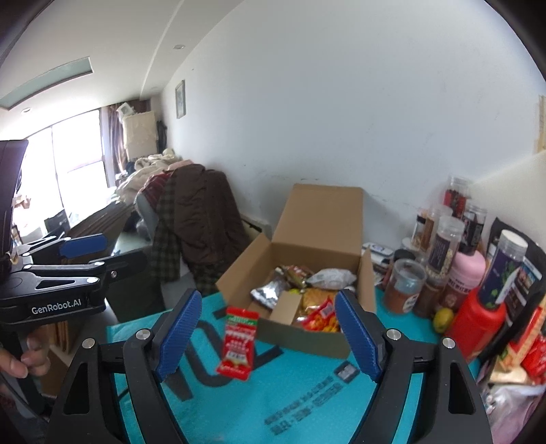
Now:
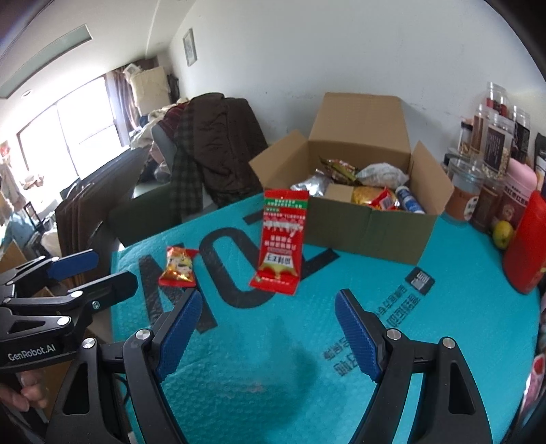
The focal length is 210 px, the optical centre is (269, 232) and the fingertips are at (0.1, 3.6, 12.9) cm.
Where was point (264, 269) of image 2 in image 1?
[227, 361]
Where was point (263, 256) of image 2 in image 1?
[226, 352]
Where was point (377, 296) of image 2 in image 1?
[308, 384]
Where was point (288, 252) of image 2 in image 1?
[243, 352]
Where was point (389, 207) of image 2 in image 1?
[327, 315]
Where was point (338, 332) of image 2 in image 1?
[275, 407]
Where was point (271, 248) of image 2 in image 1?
[231, 348]
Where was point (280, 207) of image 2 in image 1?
[237, 323]
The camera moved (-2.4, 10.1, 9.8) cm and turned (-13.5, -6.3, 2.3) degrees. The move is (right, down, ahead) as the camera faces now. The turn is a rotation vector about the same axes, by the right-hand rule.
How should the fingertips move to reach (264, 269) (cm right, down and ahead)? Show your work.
Match in image 1: (227, 361)
Lens distortion: too large to triangulate
Depth ≈ 26.9 cm
Right of the camera = (x − centre x) × depth ÷ focal length = (264 − 269) × 26.9 ÷ 210 = -0.6 cm
Down from the camera = (y − centre y) × depth ÷ focal length = (269 − 232) × 26.9 ÷ 210 = 4.7 cm
Offset = (right, down, depth) − fingertips = (-0.6, 4.7, 26.9) − (0.1, 3.6, 12.9) = (-0.7, 1.1, 14.0) cm
Between the fingers? no
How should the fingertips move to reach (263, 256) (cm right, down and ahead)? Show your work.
Match in image 1: (226, 352)
Lens distortion: too large to triangulate
Depth ≈ 26.9 cm
Right of the camera = (x − centre x) × depth ÷ focal length = (263 − 269) × 26.9 ÷ 210 = -0.8 cm
Down from the camera = (y − centre y) × depth ÷ focal length = (256 − 232) × 26.9 ÷ 210 = 3.1 cm
Offset = (right, down, depth) − fingertips = (-0.8, 3.1, 26.9) − (0.1, 3.6, 12.9) = (-0.9, -0.5, 14.0) cm
Between the fingers? no
